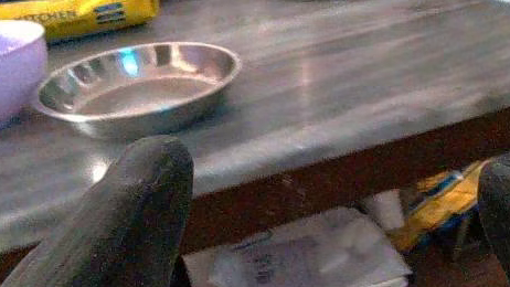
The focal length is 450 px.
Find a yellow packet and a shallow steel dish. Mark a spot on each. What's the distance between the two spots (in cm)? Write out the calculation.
Yellow packet: at (109, 3), depth ≈ 52.9 cm
Shallow steel dish: at (141, 89), depth ≈ 37.2 cm
Gap across the image ≈ 15.3 cm
Depth gap = 52.9 - 37.2 = 15.7 cm
Distance = sqrt(gap across the image^2 + depth gap^2) = sqrt(15.3^2 + 15.7^2) = 21.9 cm
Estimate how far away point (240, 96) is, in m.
0.376
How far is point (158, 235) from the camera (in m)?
0.081
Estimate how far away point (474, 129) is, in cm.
39.6
